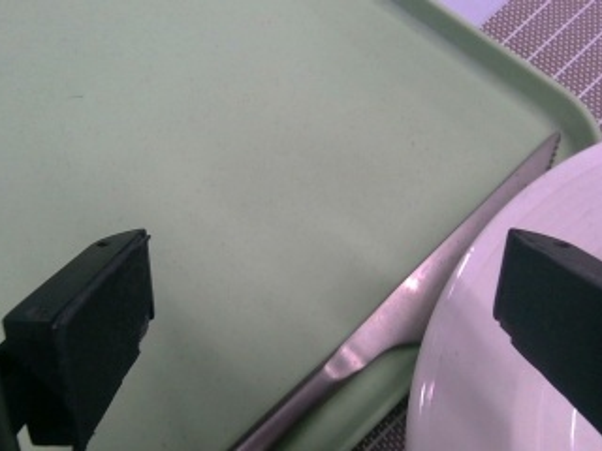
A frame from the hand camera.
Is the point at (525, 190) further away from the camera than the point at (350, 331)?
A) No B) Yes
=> A
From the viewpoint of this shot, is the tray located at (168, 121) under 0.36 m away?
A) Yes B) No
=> A
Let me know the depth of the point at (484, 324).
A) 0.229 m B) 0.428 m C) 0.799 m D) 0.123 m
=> D
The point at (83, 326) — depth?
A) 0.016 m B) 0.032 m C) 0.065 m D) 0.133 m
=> C
